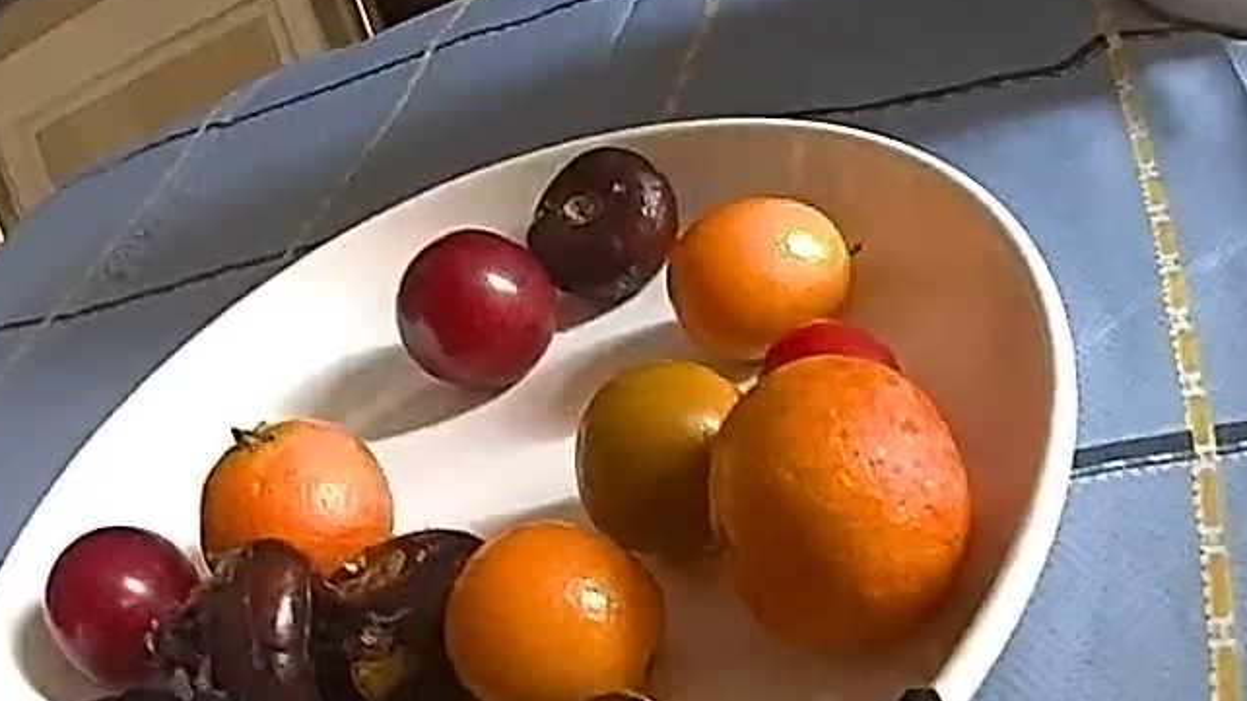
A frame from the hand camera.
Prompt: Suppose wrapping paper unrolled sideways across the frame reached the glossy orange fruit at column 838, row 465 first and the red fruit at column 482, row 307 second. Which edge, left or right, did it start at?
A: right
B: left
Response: A: right

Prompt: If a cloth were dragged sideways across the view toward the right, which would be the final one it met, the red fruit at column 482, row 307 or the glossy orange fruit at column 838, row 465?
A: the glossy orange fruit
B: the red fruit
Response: A: the glossy orange fruit

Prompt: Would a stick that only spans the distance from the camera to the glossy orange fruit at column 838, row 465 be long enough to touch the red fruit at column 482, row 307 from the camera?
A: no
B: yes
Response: A: no

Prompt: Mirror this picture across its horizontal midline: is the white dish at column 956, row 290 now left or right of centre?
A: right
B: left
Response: A: right

